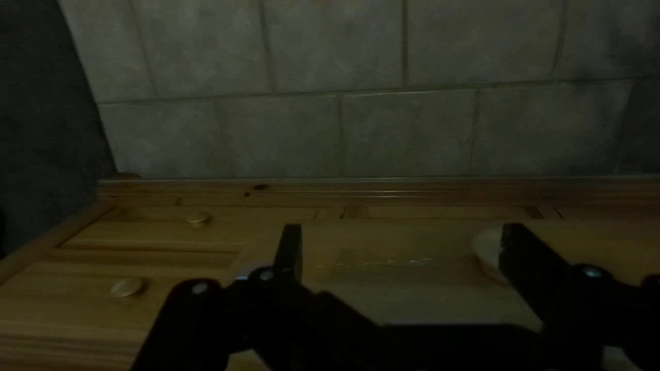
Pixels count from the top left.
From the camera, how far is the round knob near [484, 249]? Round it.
The depth is 24 inches.
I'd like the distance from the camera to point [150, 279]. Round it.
It's about 25 inches away.
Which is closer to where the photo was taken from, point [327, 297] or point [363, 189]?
That's point [327, 297].
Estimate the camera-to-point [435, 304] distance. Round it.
Its depth is about 21 inches.
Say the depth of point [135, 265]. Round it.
26 inches or so.
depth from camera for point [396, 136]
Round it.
About 35 inches from the camera.
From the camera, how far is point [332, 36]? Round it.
Looks like 32 inches.
